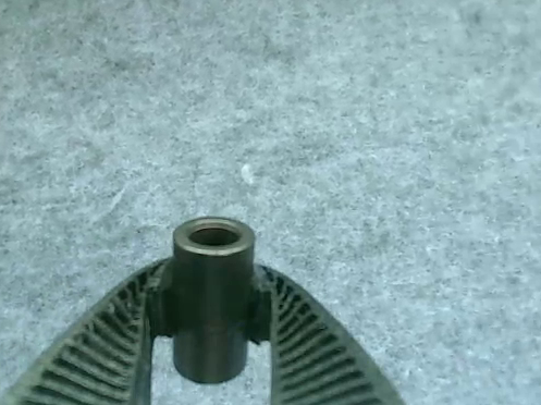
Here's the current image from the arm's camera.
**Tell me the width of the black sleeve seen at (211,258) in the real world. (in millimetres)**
18 mm

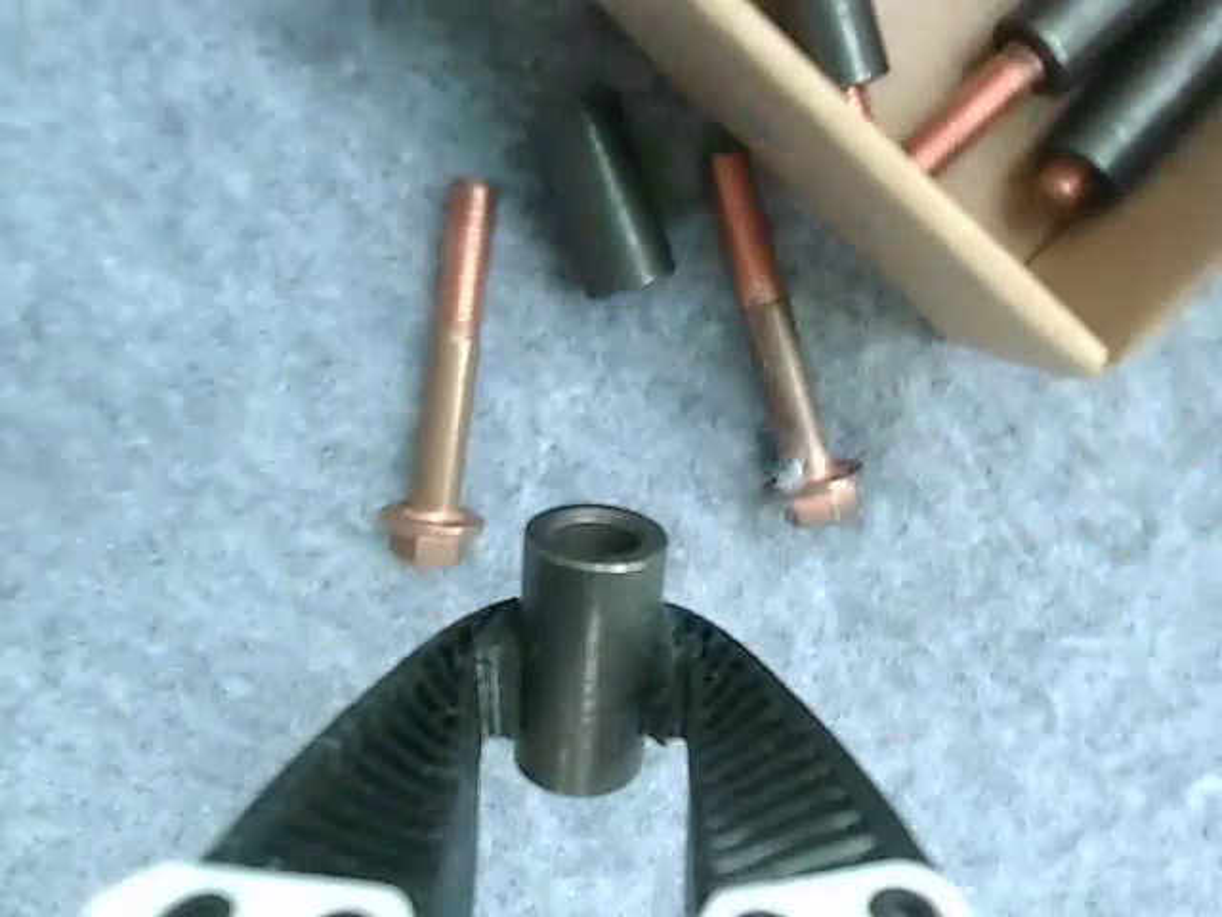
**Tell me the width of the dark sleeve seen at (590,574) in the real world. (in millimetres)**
18 mm

